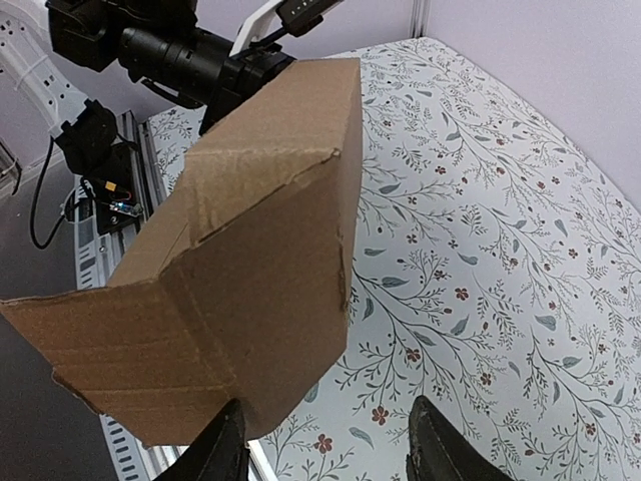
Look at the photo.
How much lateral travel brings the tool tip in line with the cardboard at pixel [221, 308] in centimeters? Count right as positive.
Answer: -2.5
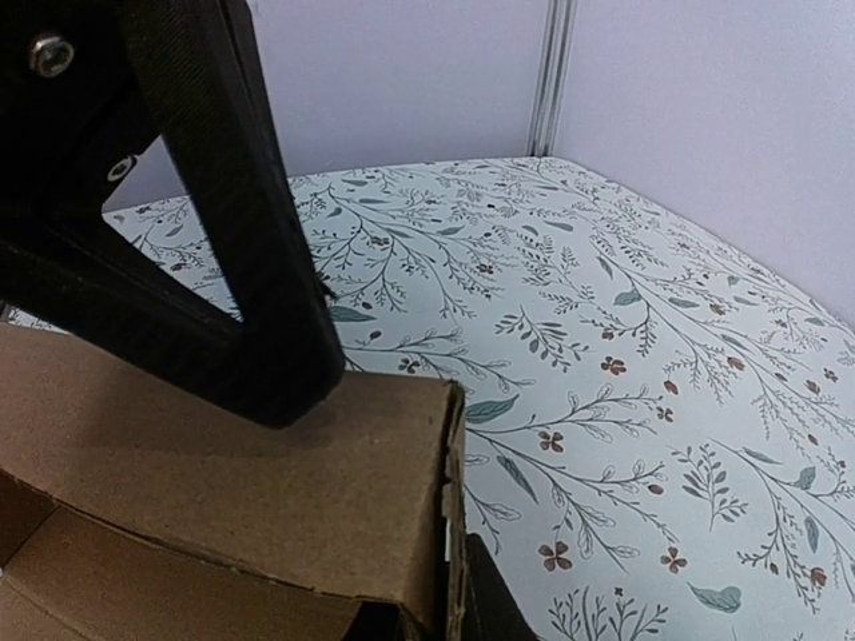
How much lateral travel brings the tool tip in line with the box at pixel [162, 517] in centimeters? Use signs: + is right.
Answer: -4.0
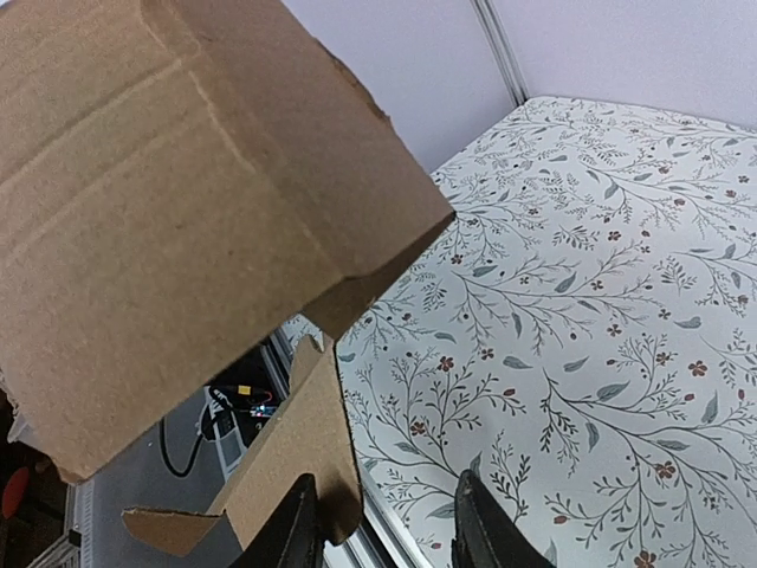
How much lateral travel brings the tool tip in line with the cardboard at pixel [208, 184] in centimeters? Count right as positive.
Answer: -2.8
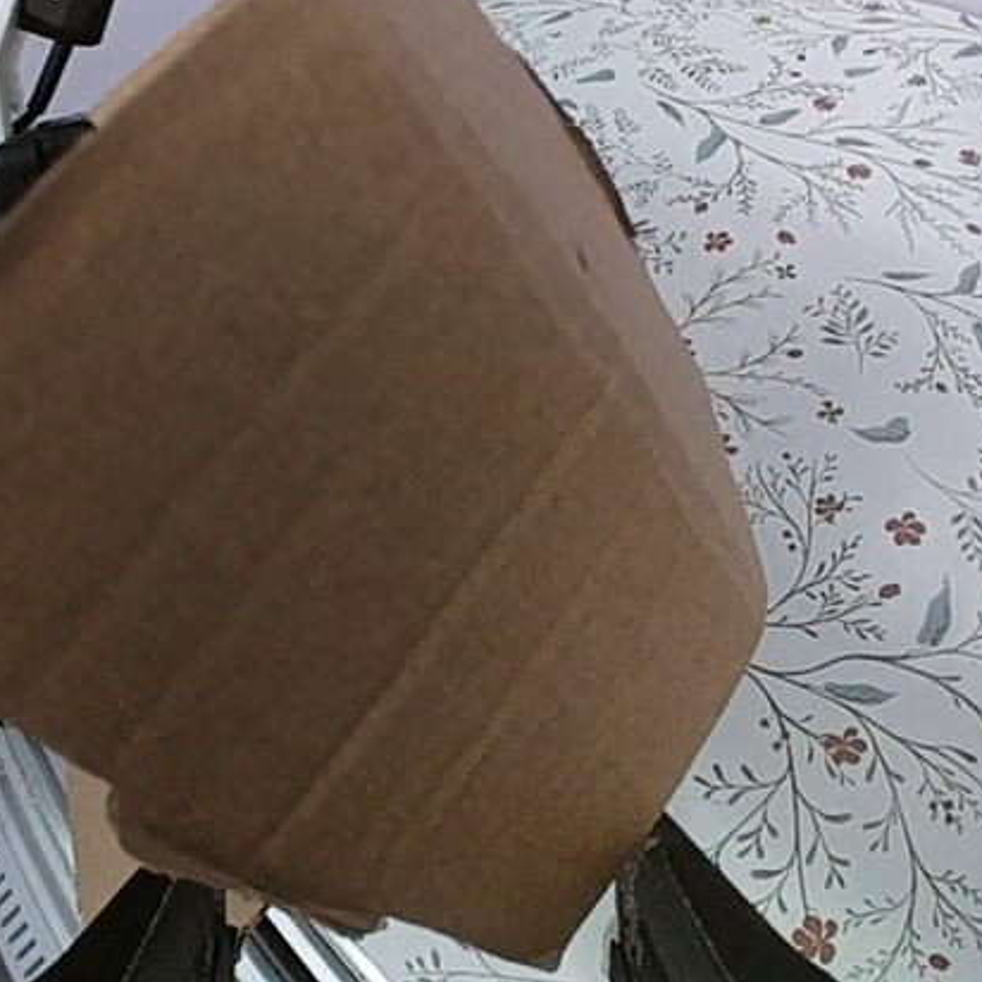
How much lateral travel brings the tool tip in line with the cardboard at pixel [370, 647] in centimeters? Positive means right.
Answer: -0.4
